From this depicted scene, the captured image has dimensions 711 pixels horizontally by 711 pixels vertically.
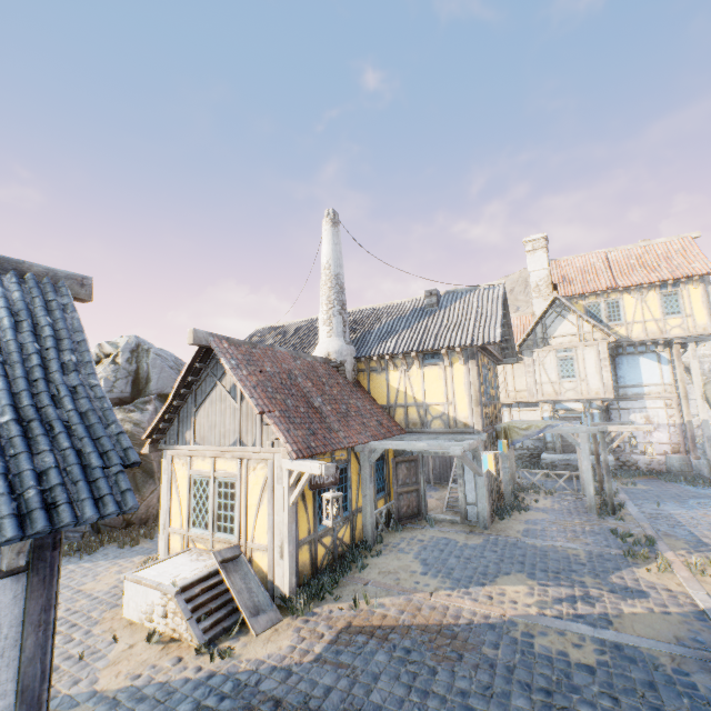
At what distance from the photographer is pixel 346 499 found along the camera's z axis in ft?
31.8

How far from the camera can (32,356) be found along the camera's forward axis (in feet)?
13.6

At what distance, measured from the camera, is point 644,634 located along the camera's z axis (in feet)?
19.5

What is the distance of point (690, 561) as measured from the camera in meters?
8.52

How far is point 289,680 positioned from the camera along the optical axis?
521 cm

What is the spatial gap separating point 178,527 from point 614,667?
907 cm

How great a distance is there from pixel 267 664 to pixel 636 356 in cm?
2216

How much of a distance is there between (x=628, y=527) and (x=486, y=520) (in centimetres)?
432

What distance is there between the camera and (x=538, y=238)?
23.4 metres

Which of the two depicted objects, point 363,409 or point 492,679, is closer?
point 492,679

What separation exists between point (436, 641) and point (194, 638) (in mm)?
4080

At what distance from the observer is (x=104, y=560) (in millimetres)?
9828

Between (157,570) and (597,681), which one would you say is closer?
(597,681)

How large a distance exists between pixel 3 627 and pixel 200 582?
4.03 m

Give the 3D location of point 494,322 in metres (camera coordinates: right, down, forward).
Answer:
(4.83, -1.13, 12.30)

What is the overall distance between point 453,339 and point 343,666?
9.35 metres

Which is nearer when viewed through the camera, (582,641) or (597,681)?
(597,681)

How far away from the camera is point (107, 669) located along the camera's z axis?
18.3 feet

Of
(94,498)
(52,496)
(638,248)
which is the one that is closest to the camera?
(52,496)

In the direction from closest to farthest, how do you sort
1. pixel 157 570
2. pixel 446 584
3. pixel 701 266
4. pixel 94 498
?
pixel 94 498, pixel 157 570, pixel 446 584, pixel 701 266

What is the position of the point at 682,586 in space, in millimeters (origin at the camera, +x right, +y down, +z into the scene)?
(6848, 4825, 7441)

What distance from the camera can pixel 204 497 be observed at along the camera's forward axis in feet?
28.3

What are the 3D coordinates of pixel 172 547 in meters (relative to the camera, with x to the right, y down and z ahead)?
(-4.60, 4.82, 8.95)
